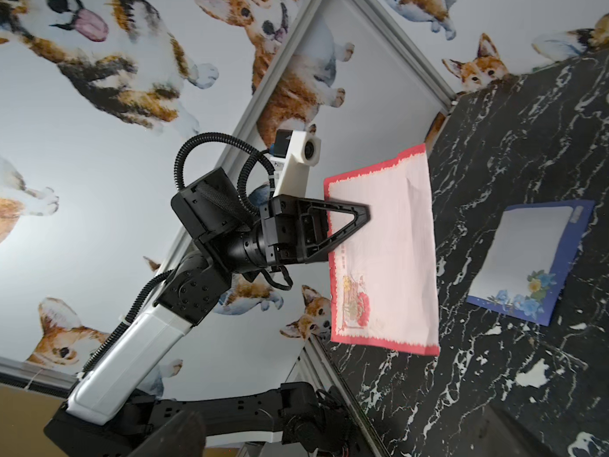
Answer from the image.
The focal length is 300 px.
Which way should the end effector shift to line up with the navy-bordered stationery sheet near (518, 283), left or right? Reply in plain English.
Answer:
To grasp the navy-bordered stationery sheet near (518, 283), the jaws have to slide right.
How far ahead along the tool axis is the navy-bordered stationery sheet near (518, 283) from the TCP? Give it in cm. Reply in plain English.
Answer:
Along where the gripper points, the separation between its tips and the navy-bordered stationery sheet near (518, 283) is 29.8 cm.
